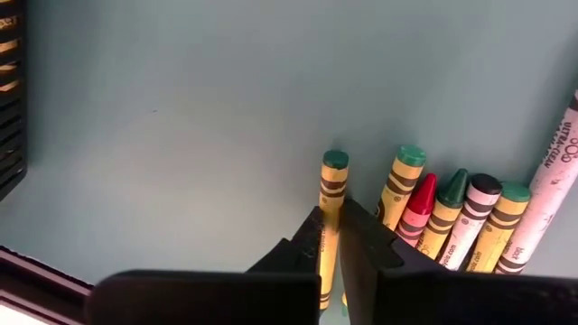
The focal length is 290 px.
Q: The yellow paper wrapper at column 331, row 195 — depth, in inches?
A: roughly 3.9in
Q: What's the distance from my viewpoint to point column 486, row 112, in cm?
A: roughly 8.4cm
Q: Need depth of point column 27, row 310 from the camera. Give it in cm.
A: roughly 16.0cm
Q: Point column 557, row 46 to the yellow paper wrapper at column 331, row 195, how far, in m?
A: roughly 0.072m
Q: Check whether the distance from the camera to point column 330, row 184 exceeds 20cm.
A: no
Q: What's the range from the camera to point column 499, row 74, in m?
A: roughly 0.079m
